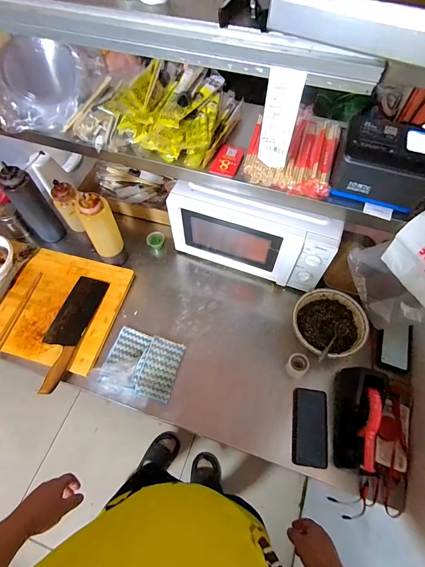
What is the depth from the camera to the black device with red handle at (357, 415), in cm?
68.1
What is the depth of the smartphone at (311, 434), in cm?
71.8
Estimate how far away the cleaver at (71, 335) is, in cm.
81.0
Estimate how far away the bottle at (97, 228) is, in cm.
80.8
